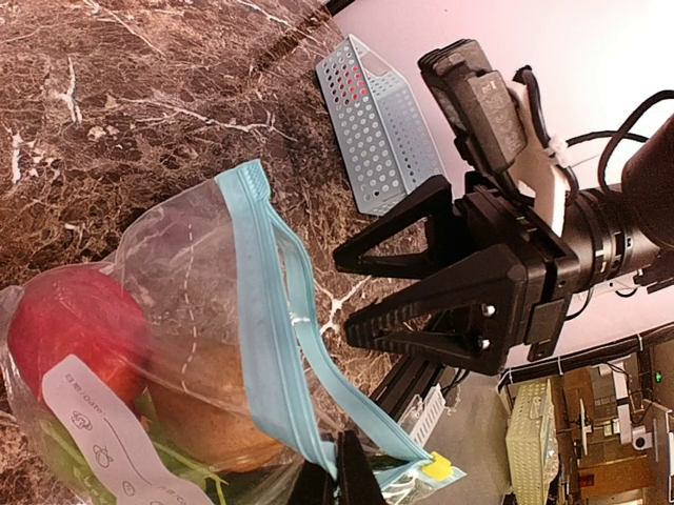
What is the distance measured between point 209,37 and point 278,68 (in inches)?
4.65

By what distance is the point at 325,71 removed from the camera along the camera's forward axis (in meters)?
0.520

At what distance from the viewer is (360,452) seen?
3.04 inches

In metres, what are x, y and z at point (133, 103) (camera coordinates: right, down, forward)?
(-0.169, -0.131, 0.264)

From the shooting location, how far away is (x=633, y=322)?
588 mm

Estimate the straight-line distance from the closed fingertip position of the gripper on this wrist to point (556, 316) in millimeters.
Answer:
111

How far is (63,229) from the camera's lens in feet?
0.643

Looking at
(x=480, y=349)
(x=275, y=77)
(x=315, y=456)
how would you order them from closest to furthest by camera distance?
(x=315, y=456)
(x=480, y=349)
(x=275, y=77)

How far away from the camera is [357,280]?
1.436 ft

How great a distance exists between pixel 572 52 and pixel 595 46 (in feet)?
0.180

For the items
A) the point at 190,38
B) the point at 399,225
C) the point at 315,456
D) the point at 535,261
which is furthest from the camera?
the point at 190,38

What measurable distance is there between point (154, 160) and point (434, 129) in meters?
0.635

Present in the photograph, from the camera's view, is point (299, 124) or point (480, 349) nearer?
point (480, 349)

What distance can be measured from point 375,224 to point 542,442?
0.706 meters

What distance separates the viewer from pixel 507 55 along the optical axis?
2.004ft

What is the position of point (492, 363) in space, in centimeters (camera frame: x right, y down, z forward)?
(7.5, 5.0, 14.8)

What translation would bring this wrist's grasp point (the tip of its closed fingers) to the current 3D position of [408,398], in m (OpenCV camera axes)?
(0.103, 0.135, 0.348)

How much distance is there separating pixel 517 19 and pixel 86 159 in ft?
2.606

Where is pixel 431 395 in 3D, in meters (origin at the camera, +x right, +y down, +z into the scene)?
(0.153, 0.208, 0.491)

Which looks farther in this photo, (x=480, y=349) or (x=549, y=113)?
(x=549, y=113)

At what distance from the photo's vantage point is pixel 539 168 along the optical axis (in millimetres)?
135

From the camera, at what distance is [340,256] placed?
205 millimetres

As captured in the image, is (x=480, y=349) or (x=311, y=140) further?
(x=311, y=140)

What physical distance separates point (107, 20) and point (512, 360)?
0.956 meters

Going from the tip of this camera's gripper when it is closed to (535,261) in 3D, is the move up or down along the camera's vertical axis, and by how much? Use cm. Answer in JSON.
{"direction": "up", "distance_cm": 5.1}

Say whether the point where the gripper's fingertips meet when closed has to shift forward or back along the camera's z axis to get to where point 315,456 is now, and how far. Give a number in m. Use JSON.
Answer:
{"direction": "back", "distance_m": 0.018}

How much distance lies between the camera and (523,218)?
0.151 metres
